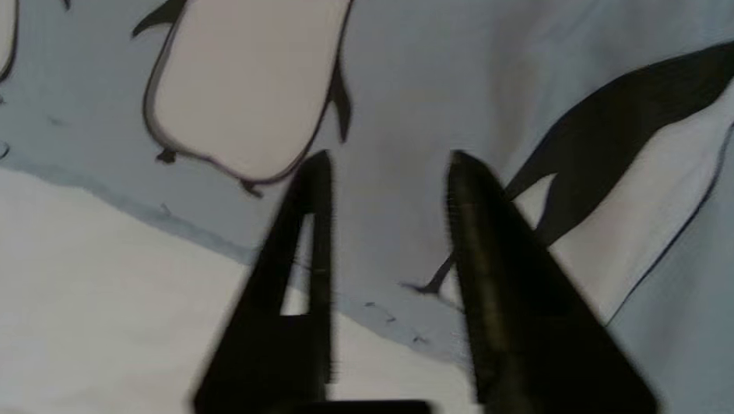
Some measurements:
Query: how far is point column 220, row 274 from point column 149, row 234 in real life
Answer in cm.
Result: 5.5 centimetres
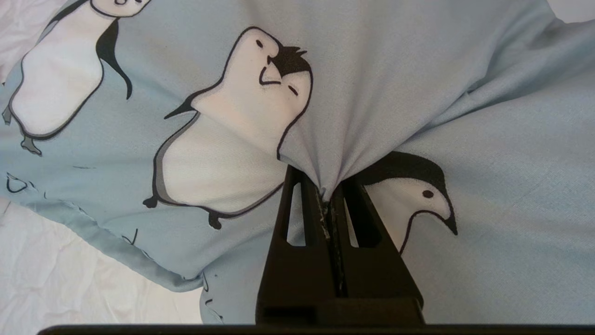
Query: how far is point column 33, row 286 from point column 36, row 314 in real life
Answer in cm.
Result: 8.3 centimetres
